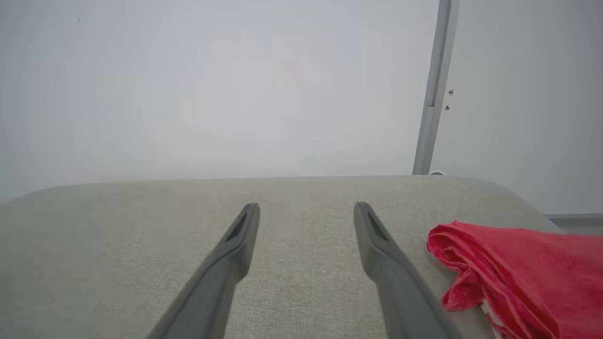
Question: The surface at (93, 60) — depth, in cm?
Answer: 54.8

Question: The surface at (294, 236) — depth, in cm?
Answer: 29.8

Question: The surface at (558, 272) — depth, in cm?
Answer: 18.4

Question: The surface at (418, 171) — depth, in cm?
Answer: 63.3

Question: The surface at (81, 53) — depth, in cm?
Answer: 54.2

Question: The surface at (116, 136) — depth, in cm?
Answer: 63.5

